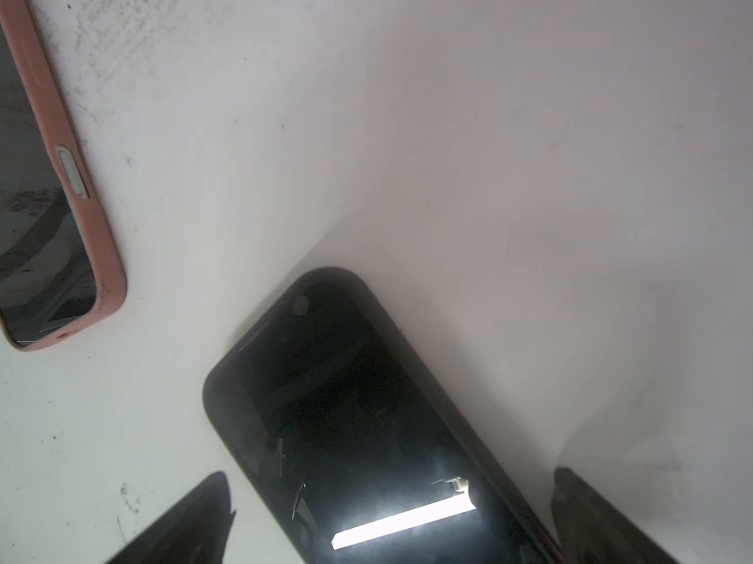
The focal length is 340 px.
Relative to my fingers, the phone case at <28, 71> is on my left.
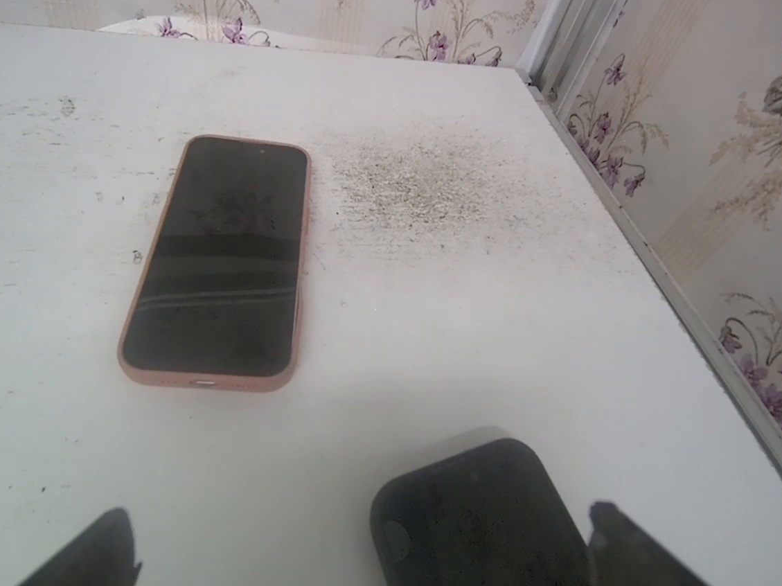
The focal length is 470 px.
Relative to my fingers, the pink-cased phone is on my left.
